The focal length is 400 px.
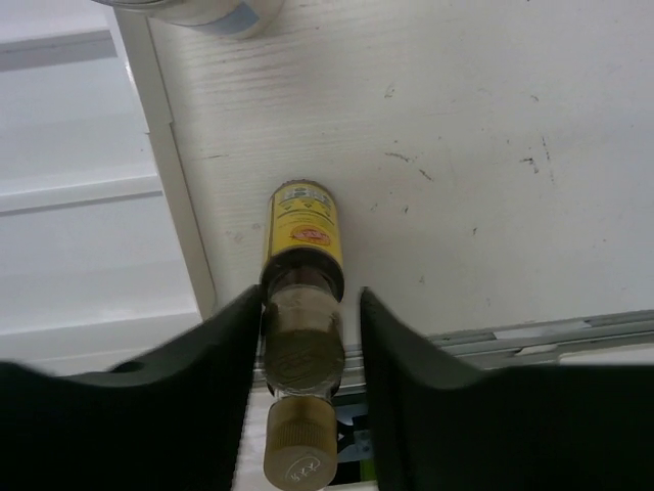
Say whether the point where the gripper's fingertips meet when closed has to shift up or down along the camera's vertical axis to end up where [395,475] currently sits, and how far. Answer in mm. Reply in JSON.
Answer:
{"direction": "down", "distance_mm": 27}

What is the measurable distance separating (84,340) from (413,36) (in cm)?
30.5

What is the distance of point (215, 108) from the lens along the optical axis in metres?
0.236

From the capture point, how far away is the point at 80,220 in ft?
0.849

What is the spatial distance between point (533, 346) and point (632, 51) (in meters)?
0.219

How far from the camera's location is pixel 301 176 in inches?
10.06

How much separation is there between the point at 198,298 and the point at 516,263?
0.223 m

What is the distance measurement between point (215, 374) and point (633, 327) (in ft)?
1.192

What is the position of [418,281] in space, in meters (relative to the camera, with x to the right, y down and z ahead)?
(0.066, 0.022, 0.290)

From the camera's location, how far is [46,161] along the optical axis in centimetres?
24.1

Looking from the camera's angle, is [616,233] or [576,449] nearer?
[576,449]

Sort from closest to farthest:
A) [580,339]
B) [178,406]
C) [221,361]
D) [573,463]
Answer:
[573,463] → [178,406] → [221,361] → [580,339]

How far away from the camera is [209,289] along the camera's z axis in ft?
0.919

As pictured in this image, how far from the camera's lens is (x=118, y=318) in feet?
0.958

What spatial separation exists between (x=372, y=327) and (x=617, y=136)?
0.802 feet

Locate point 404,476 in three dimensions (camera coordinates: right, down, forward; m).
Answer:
(0.014, 0.041, 0.072)

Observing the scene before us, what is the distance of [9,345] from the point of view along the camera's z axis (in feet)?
0.971

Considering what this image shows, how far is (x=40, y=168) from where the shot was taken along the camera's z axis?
0.243m

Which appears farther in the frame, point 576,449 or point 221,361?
point 221,361

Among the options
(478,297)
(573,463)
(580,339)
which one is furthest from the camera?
(580,339)

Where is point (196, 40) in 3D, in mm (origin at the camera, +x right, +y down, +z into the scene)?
(-73, -118, 221)

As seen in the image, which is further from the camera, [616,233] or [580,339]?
[580,339]

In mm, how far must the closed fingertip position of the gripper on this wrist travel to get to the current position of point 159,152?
130

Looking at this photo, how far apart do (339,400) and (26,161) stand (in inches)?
10.96

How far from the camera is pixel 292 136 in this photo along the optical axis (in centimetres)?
24.5

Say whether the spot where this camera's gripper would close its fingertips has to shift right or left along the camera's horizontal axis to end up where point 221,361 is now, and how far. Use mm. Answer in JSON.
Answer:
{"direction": "left", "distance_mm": 17}

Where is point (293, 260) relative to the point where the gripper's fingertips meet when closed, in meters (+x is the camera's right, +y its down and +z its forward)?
(-0.008, -0.013, 0.017)
